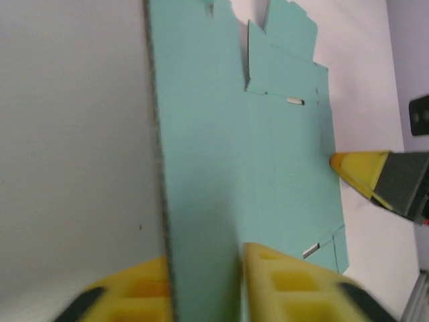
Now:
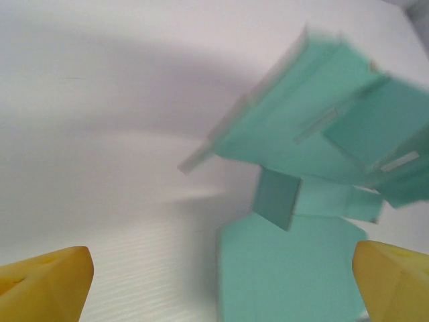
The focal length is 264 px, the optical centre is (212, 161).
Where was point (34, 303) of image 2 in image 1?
on the gripper
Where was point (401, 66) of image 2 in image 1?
[374, 38]
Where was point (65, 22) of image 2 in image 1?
out of view
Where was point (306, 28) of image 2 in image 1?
out of view
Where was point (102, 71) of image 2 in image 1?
out of view
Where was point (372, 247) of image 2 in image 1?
on the gripper
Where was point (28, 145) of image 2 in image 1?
out of view
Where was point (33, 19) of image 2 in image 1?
out of view
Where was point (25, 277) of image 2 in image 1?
on the gripper
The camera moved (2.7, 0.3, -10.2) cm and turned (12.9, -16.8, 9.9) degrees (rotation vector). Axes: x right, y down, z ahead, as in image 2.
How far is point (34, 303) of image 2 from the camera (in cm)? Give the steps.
In image 1: it moves with the camera, so can't triangulate
Estimated depth ≈ 6.8 cm
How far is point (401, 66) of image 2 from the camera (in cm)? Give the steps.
In image 1: (374, 38)
Lens distortion: small
With the camera's turn undone = (374, 38) rotated by (-12.9, 16.8, -9.9) degrees = (457, 48)
Parallax in x = 457 - 401 = 56 px
Pixels from centre = 457 - 212 = 245 px
Depth = (focal length × move right - pixels from centre × move ahead) / parallax = (264 × 2.7 - 245 × (-10.2)) / 56 = (712.8 - (-2499)) / 56 = 3211.8 / 56 = 57.4 cm
